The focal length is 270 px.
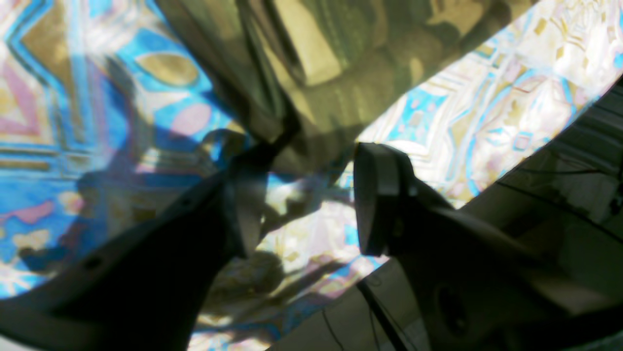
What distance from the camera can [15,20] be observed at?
0.199 ft
